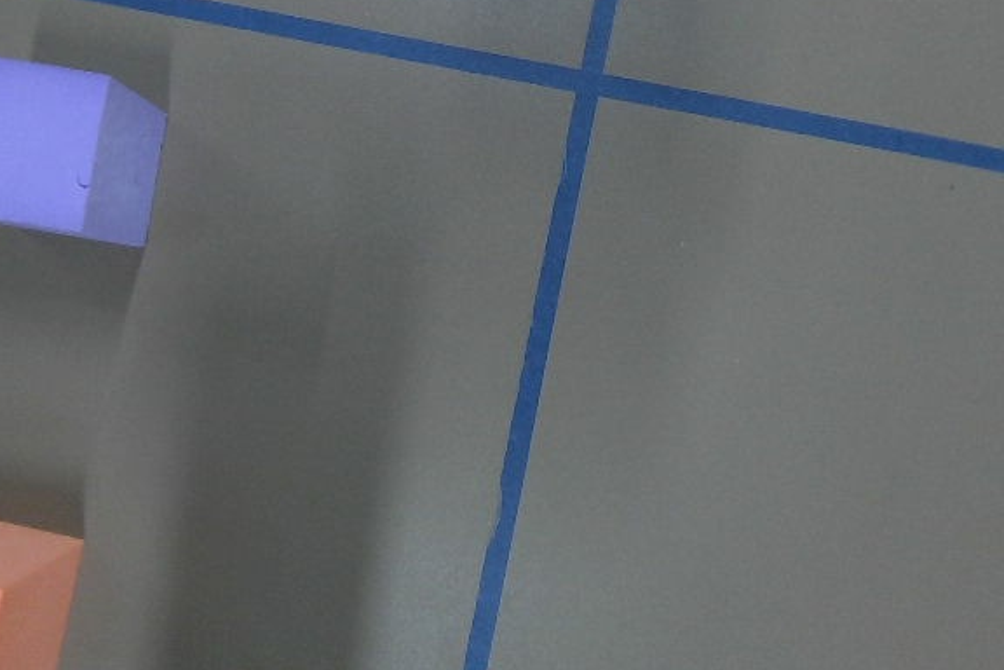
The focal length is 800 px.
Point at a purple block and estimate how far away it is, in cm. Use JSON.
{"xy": [49, 149], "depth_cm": 29.9}
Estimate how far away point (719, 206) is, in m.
0.353
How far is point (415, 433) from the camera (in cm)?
35.2
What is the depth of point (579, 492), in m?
0.349
